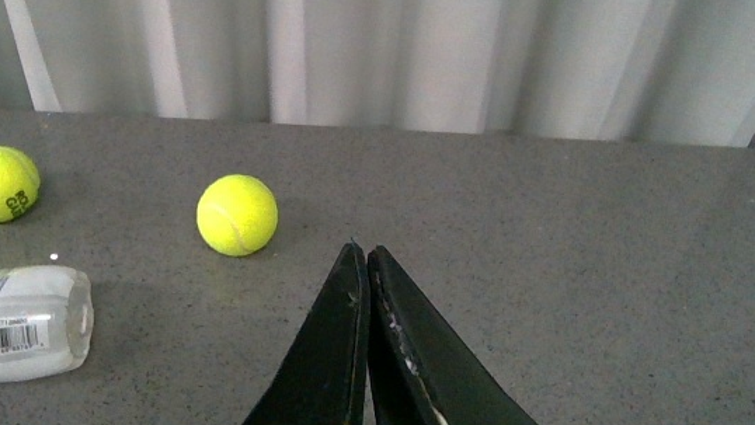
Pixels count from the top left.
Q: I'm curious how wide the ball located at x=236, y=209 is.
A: 0.066 m or so.
